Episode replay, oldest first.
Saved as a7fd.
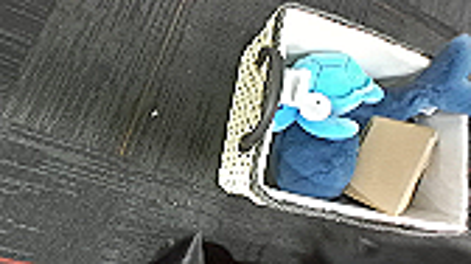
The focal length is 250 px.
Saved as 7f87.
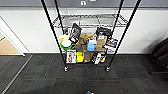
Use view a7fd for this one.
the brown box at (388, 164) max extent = 0.135 metres
